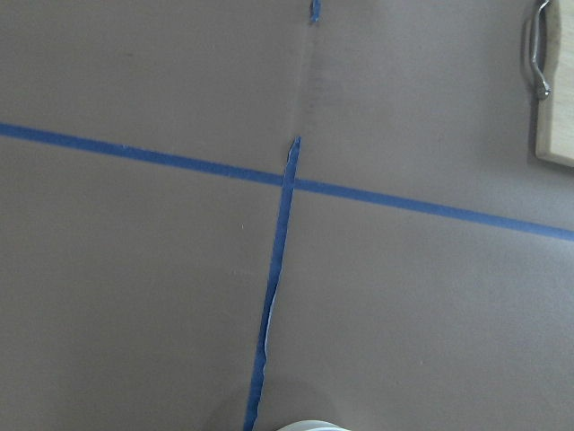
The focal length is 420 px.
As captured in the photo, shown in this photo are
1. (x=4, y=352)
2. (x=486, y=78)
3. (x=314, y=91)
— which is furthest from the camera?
(x=486, y=78)

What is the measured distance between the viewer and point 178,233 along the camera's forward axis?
1.145ft

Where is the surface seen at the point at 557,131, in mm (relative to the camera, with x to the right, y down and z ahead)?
(277, -89, 427)

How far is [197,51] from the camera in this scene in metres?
0.369

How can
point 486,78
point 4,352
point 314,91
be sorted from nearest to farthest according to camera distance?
point 4,352
point 314,91
point 486,78

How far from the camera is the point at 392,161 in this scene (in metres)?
0.401

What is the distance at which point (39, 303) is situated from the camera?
32.0cm

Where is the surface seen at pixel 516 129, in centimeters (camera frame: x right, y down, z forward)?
(23.9, -9.2, 43.5)

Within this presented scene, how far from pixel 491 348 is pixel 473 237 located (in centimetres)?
10.9

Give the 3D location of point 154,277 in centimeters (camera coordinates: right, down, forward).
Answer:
(-10.8, 4.8, 34.1)

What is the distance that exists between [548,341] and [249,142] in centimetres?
35.8

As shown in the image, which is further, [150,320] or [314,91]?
[314,91]

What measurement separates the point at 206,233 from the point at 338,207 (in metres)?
0.121

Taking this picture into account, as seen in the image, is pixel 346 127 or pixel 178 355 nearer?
pixel 178 355

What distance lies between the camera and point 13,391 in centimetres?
31.1

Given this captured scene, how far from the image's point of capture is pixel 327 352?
368mm

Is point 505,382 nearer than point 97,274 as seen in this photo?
No

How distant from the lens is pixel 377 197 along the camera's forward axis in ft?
1.292

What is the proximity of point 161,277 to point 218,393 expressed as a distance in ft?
0.351

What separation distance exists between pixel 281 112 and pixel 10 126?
0.724ft

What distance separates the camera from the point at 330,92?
39.4 cm

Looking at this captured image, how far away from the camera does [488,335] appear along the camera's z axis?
0.405m

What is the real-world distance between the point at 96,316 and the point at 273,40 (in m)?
0.284
